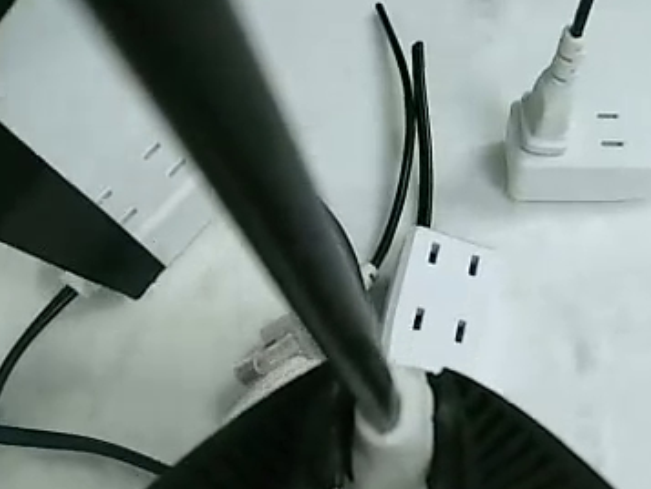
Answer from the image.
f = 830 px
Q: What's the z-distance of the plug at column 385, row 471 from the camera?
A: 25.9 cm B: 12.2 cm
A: B
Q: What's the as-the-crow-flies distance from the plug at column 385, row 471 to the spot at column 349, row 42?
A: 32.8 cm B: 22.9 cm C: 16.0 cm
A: B
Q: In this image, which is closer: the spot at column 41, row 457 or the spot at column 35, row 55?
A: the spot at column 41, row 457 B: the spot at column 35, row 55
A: A
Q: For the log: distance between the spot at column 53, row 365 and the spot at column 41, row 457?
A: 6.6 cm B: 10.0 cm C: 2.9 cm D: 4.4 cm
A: C
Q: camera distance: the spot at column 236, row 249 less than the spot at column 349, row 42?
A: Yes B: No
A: A
